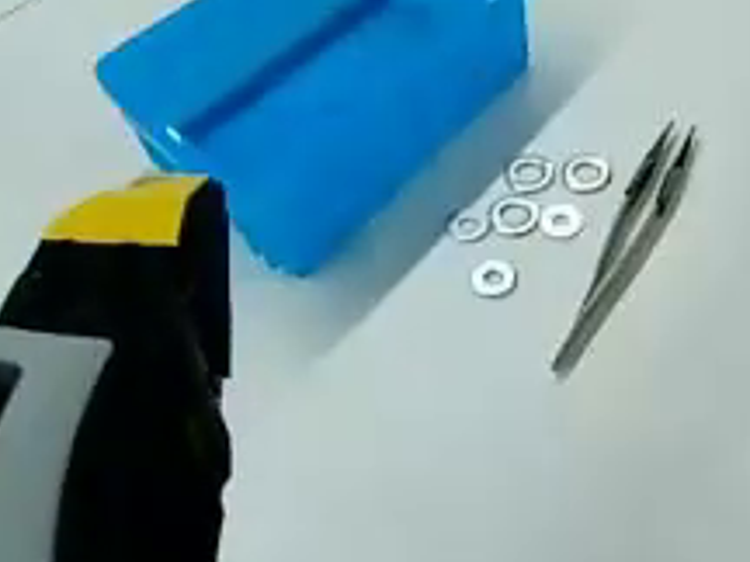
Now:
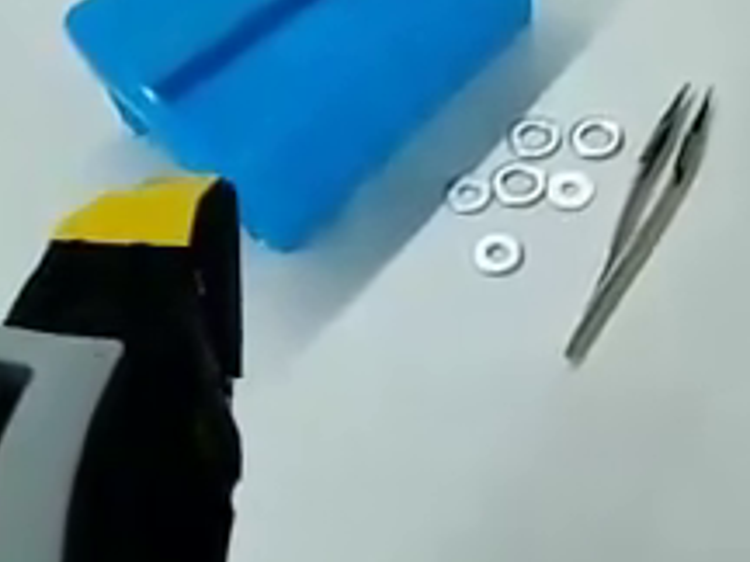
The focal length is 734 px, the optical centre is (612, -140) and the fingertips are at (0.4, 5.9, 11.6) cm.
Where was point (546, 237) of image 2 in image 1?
[539, 264]
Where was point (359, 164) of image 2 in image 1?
[368, 200]
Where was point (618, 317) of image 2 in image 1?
[603, 336]
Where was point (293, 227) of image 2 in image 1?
[306, 255]
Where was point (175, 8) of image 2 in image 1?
[198, 56]
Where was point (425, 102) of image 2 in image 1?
[430, 142]
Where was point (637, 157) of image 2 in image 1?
[623, 191]
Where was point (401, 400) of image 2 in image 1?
[401, 412]
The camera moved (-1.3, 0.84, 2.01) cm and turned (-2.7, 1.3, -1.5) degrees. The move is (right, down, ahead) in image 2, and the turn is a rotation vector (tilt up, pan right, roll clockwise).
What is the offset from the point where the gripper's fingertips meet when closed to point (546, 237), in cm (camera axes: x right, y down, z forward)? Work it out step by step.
In image 1: (539, 264)
Lens distortion: too large to triangulate
Estimated depth ≈ 21.7 cm
Right of the camera ≈ -2.2 cm
Down from the camera ≈ 12.4 cm
Offset = (right, down, depth) − fingertips = (-2.2, 12.4, 21.7) − (0.4, 5.9, 11.6) = (-2.6, 6.5, 10.1) cm
Between the fingers? no
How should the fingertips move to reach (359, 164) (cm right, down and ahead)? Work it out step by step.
In image 1: (368, 200)
Lens distortion: too large to triangulate
Estimated depth ≈ 22.6 cm
Right of the camera ≈ -8.7 cm
Down from the camera ≈ 10.5 cm
Offset = (right, down, depth) − fingertips = (-8.7, 10.5, 22.6) − (0.4, 5.9, 11.6) = (-9.1, 4.6, 11.0) cm
Between the fingers? no
